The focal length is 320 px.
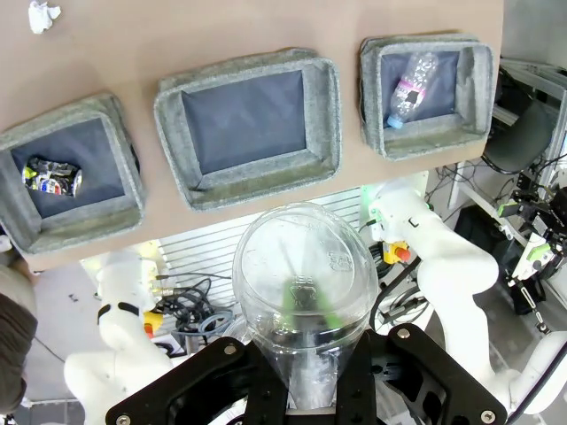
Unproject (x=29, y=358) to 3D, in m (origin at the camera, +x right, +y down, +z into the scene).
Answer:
(-2.341, 1.282, 2.026)

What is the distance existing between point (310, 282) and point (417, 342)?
0.044 meters

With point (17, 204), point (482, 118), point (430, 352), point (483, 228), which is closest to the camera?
point (430, 352)

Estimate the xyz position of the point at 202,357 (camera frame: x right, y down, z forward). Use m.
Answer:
(-0.027, 0.045, 0.094)

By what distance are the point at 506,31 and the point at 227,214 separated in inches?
87.65

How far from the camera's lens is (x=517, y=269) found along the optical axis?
157.9 centimetres

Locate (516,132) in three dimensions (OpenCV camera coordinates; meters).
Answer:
(0.997, -0.369, 1.107)

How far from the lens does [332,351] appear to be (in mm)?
93

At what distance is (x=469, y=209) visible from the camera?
2313 mm

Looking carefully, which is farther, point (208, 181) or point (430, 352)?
point (208, 181)

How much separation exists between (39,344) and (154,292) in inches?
88.32

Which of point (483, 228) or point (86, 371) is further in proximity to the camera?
point (483, 228)

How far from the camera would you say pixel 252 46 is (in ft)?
1.550

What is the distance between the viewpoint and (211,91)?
0.492 metres

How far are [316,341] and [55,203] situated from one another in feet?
2.040

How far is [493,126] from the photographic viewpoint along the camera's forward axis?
60.84 inches

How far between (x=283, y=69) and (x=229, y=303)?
2.547ft

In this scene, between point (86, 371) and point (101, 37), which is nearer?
point (101, 37)

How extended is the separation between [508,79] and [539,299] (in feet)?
8.861

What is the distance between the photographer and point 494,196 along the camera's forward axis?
244.7 cm

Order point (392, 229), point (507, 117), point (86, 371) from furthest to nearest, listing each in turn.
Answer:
point (507, 117)
point (392, 229)
point (86, 371)

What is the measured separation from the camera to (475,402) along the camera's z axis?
6.8cm

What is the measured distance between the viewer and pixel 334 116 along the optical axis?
0.520 meters
